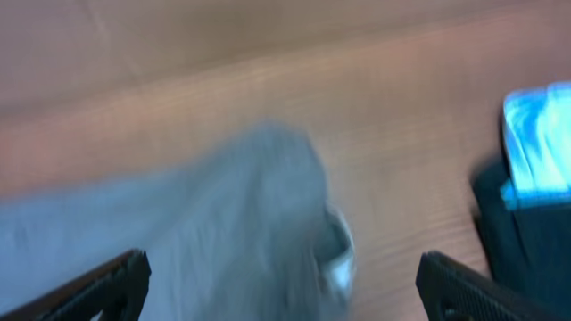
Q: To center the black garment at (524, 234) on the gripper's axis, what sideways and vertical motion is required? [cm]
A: Go 22.2cm to the right and 10.3cm down.
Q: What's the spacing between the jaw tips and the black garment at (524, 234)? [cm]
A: I'd put it at 28.3cm.
